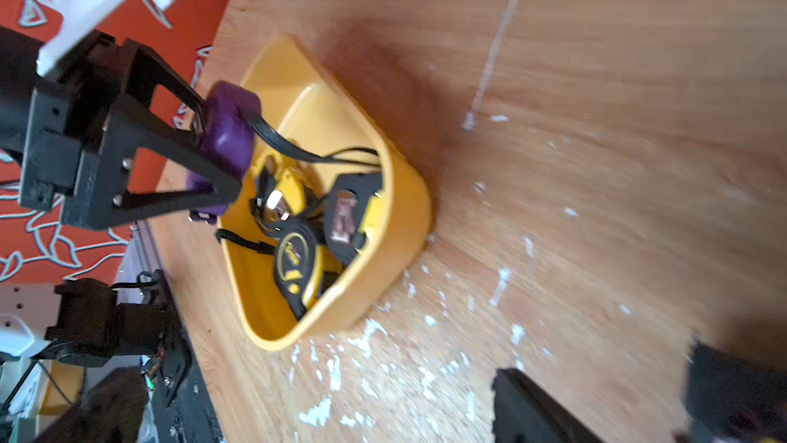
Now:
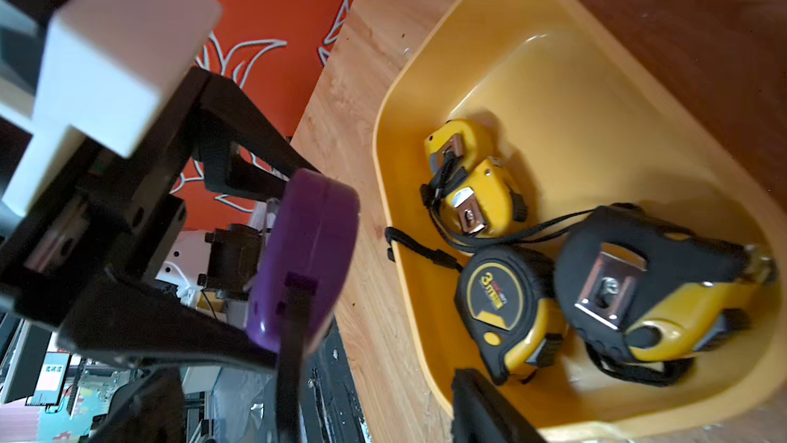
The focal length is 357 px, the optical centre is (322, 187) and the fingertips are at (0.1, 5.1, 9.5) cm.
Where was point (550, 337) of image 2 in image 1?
[327, 273]
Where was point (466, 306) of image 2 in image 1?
[279, 274]
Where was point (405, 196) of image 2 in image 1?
[237, 210]
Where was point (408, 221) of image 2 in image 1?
[237, 225]
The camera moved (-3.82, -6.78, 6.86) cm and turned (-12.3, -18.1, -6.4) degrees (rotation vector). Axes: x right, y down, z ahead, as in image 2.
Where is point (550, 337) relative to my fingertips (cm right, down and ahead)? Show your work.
Same point in image 1: (327, 273)
Lens distortion: small
Without the rotation = (327, 273) rotated by (12.3, 18.1, 6.4) degrees = (437, 203)
Disparity in y = 203 − 337 = -134 px
Pixels from centre = 203 − 187 = 16 px
Depth = (focal length × move down − pixels from centre × move ahead) ÷ disparity = (357 × (-6.78) − 16 × 6.86) ÷ (-134) = (-2420.46 − 109.76) ÷ (-134) = -2530.22 ÷ (-134) = 18.9 cm
Right of the camera ≈ 12.1 cm
Down from the camera ≈ 7.4 cm
Offset = (right, down, depth) − fingertips = (12.1, 7.4, 18.9) − (0.1, 5.1, 9.5) = (12.0, 2.3, 9.4) cm
Between the fingers? no
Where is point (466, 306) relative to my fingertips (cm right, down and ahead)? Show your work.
Same point in image 1: (279, 274)
Lens distortion: small
Without the rotation = (279, 274) rotated by (12.3, 18.1, 6.4) degrees = (388, 197)
Disparity in y = 197 − 306 = -109 px
Pixels from centre = 197 − 187 = 10 px
Depth = (focal length × move down − pixels from centre × move ahead) ÷ disparity = (357 × (-6.78) − 10 × 6.86) ÷ (-109) = (-2420.46 − 68.6) ÷ (-109) = -2489.06 ÷ (-109) = 22.8 cm
Right of the camera ≈ 9.2 cm
Down from the camera ≈ 7.1 cm
Offset = (right, down, depth) − fingertips = (9.2, 7.1, 22.8) − (0.1, 5.1, 9.5) = (9.1, 2.0, 13.3) cm
Between the fingers? no
